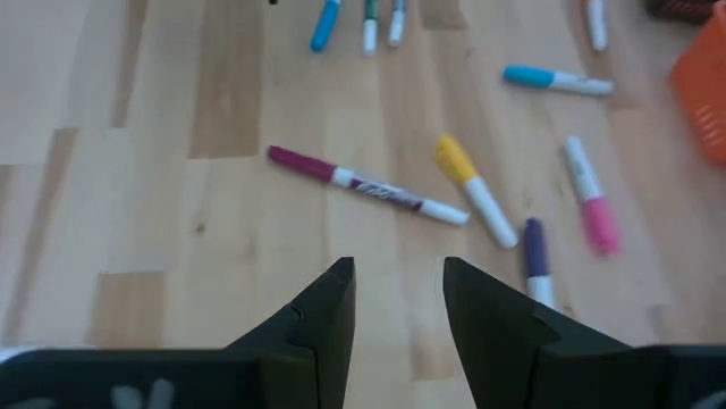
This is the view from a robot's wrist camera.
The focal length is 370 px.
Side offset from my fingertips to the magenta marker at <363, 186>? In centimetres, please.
I'd say 1.1 cm left.
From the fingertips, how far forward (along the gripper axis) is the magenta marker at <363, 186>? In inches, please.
Around 5.1 in to go.
